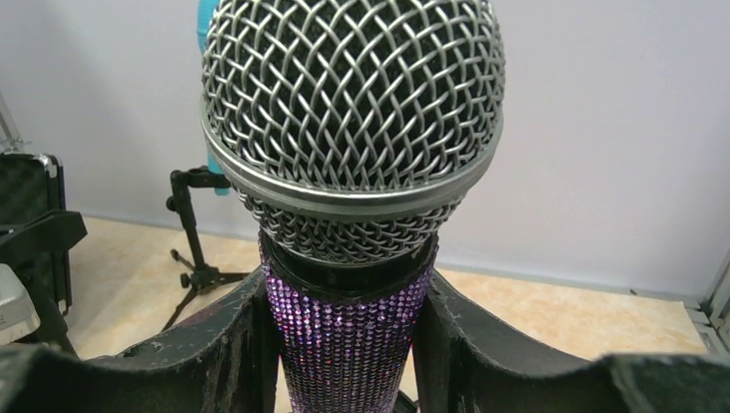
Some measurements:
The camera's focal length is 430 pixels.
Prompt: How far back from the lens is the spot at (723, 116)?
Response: Approx. 50.7 centimeters.

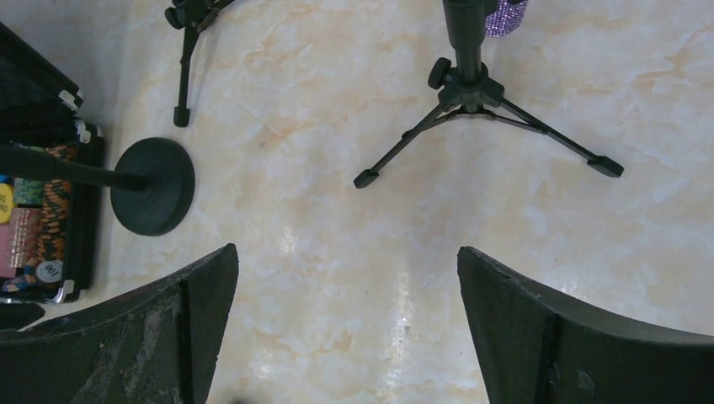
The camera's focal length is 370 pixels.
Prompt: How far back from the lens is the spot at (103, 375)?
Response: Approx. 6.8 centimeters.

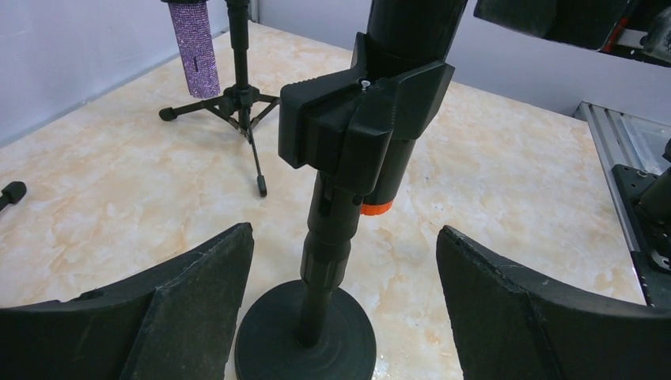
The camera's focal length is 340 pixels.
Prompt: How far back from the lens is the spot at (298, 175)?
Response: Approx. 41.2 centimeters.

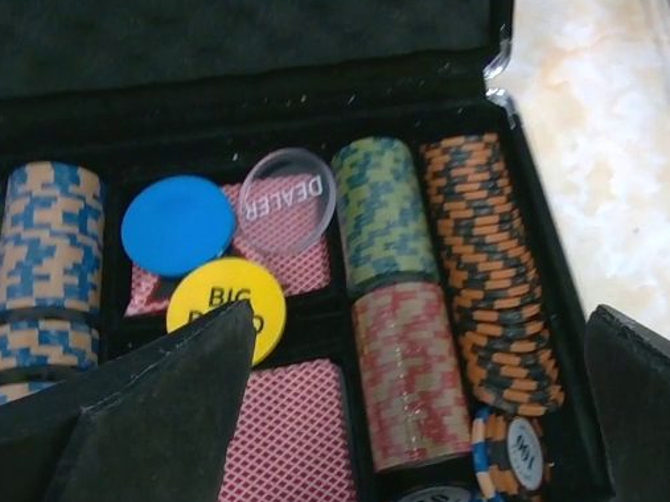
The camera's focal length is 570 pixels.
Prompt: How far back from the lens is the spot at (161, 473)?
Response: Approx. 10.3 centimeters.

